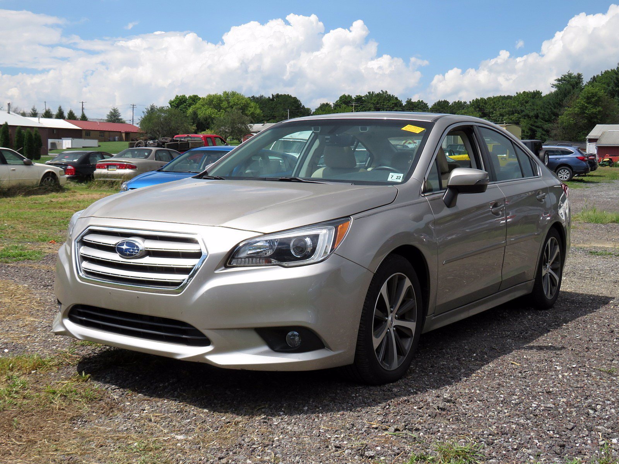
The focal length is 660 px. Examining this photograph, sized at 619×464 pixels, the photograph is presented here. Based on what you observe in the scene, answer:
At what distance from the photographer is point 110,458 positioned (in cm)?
291

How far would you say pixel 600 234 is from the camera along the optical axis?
42.3 ft

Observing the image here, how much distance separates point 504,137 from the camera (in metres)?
5.86

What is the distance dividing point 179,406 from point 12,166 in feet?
59.9

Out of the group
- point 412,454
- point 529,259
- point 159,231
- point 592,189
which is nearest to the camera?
point 412,454

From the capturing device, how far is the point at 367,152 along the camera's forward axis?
462cm

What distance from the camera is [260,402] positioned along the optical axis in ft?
11.9

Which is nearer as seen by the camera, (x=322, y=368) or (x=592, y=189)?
(x=322, y=368)

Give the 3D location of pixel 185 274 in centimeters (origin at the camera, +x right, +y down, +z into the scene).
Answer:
(-63, 22, 337)

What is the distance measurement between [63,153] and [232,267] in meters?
25.7

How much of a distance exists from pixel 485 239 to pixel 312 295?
1929mm

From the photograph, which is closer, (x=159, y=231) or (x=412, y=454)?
(x=412, y=454)

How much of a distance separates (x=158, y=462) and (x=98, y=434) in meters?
0.45

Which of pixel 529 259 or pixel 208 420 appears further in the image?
pixel 529 259

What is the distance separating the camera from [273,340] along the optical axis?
3461 mm

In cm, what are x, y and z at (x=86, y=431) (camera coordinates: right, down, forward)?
(-108, 96, 319)

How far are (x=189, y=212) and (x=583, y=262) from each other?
279 inches

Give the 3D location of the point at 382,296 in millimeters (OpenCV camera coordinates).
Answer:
(420, 369, 3797)

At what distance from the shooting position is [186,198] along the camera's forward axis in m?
3.93

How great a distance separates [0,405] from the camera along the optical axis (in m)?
3.45

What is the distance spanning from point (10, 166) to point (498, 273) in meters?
17.9

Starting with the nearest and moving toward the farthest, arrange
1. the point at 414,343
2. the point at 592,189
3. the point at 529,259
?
the point at 414,343, the point at 529,259, the point at 592,189

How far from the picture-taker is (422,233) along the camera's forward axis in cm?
407
